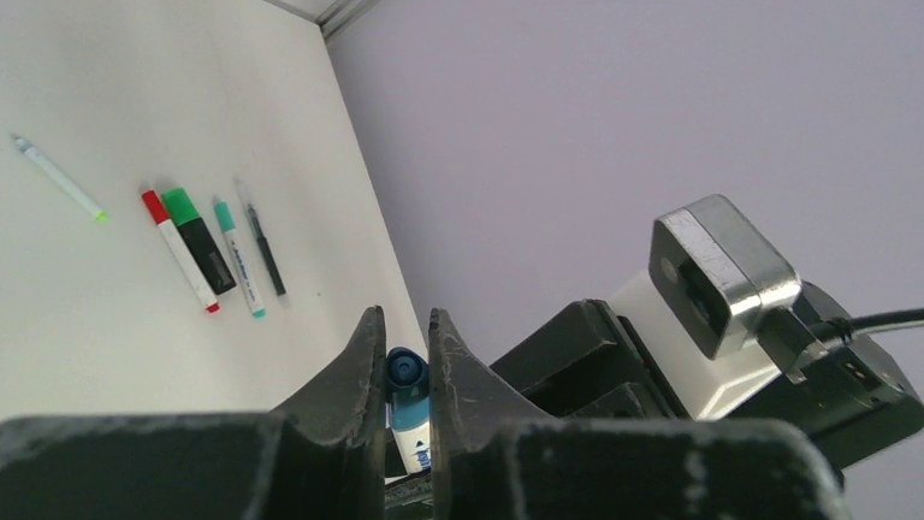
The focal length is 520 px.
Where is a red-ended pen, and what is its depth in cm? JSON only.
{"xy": [149, 198], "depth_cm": 45.9}
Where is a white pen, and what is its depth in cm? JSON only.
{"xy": [25, 147], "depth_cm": 39.6}
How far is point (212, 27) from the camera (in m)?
0.609
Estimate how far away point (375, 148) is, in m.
0.828
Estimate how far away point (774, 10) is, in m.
0.548
